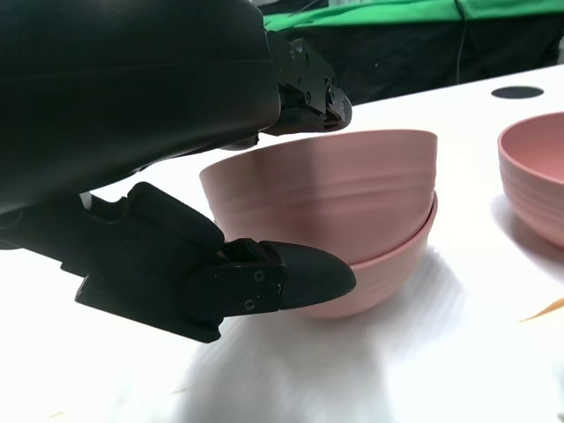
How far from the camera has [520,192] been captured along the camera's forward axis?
0.200 m

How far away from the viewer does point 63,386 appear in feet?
0.611

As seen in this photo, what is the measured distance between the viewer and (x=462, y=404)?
14.5 centimetres

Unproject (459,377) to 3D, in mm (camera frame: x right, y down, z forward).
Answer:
(77, 74, 155)

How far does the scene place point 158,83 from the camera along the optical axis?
0.208 feet

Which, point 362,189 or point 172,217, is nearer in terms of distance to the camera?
point 172,217

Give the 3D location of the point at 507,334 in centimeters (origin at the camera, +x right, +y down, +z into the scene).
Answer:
(10.7, 6.0, 16.9)

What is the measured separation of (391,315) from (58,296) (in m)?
0.233

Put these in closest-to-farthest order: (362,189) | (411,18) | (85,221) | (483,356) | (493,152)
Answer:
(85,221), (362,189), (483,356), (493,152), (411,18)

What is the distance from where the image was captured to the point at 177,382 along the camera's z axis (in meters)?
0.177

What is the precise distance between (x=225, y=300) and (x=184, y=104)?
0.188 feet

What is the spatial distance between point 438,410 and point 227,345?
107 millimetres

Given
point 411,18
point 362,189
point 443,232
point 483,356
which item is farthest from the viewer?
point 411,18

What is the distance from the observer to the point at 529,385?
0.147 m

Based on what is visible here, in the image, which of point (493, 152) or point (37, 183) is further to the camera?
point (493, 152)

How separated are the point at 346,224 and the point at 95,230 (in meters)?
0.087

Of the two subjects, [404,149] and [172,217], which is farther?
[404,149]

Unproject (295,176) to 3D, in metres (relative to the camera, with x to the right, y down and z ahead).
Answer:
(0.003, -0.013, 0.127)

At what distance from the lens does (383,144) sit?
12.9 cm

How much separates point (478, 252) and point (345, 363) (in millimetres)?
116

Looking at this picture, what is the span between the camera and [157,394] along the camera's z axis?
17.3 cm

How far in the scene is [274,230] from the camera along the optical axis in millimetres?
136

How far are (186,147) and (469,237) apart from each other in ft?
0.718
